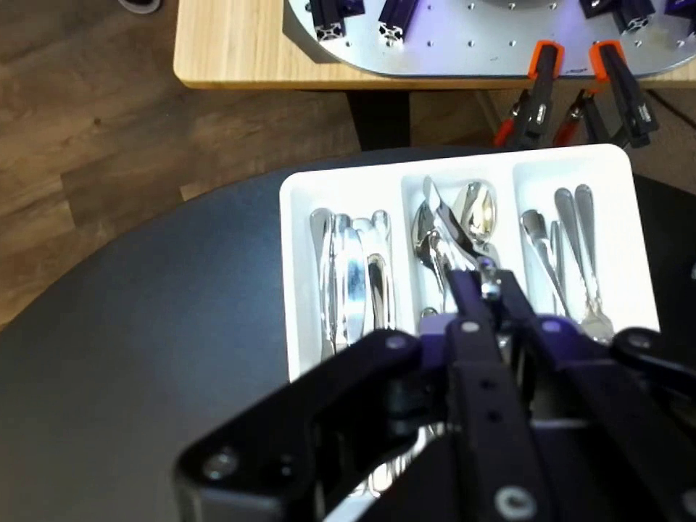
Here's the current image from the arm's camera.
Tell me how far into the scene the spot at (568, 357) sits, measured from the camera. Report lengths in mm.
112 millimetres
What's the z-distance of the spot at (150, 75) from the camera? Report lengths in mm.
1369 millimetres
Estimate, in the real 3D scene, the distance from the spot at (535, 80) to the spot at (191, 103). Report lengths in mm.
1055 millimetres
Tell me how far into the scene the spot at (586, 55) sits, measured from the camera. Report lengths in mm.
494 millimetres
Which of the spot at (431, 408) or the spot at (297, 243) is the shorter distance from the camera?
the spot at (431, 408)
i need the depth for the spot at (535, 80)
Report lengths in mm.
477 millimetres
How far does the camera sit from the spot at (191, 103)? Report lengths in mm.
1346 millimetres
how far is it the spot at (297, 243) to the spot at (431, 408)
Report lengths in mm.
334 millimetres
